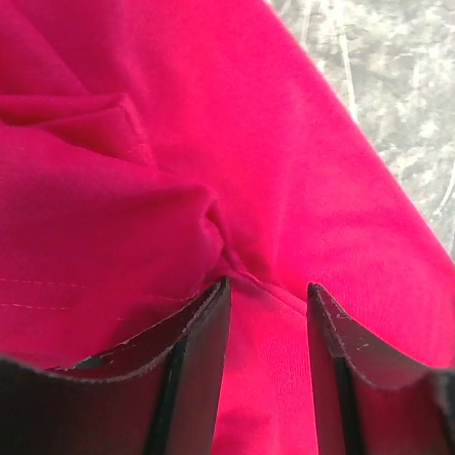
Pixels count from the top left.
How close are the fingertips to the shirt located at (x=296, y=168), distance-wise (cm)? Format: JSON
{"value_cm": 6.9}
